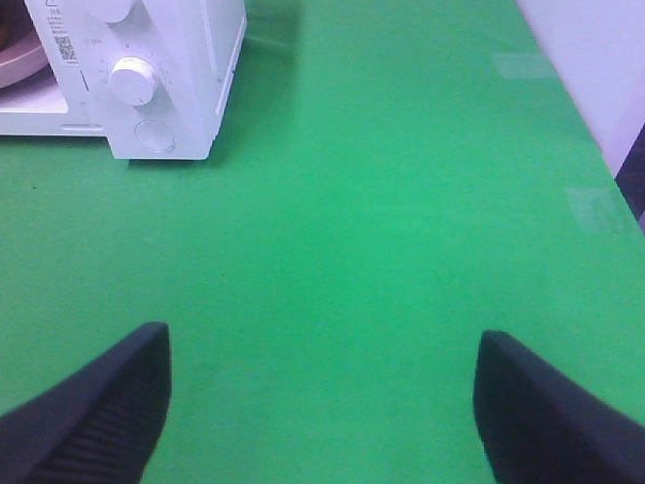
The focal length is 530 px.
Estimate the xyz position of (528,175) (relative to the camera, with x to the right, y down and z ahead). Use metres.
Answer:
(0.200, -0.065, 0.517)

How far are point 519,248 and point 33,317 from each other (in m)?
0.399

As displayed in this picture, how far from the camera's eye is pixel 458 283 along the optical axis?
1.433 feet

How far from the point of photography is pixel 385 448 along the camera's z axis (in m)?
0.354

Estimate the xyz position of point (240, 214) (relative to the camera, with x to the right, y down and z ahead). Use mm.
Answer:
(-75, -25, 488)

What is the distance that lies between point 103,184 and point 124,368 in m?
0.464

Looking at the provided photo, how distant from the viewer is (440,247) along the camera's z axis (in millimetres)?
461

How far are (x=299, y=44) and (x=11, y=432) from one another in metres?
0.666

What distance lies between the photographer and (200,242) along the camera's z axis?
18.41 inches

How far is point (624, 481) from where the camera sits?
71 millimetres

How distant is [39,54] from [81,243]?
211mm

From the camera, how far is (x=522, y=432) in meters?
0.101

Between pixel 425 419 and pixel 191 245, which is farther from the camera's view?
pixel 191 245

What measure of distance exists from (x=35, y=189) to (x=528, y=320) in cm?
45.6

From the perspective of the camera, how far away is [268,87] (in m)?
0.617

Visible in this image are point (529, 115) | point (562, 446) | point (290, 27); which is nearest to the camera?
point (562, 446)

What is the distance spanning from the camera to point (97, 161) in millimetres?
536

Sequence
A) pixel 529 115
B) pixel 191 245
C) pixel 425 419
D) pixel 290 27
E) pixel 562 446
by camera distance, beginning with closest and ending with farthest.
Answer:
pixel 562 446, pixel 425 419, pixel 191 245, pixel 529 115, pixel 290 27

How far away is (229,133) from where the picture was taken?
56.4cm

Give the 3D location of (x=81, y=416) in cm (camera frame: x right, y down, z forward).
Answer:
(-3.4, 2.5, 7.8)

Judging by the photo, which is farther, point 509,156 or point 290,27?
point 290,27

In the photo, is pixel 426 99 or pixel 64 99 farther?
pixel 426 99

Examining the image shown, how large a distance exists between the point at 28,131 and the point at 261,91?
0.242 meters
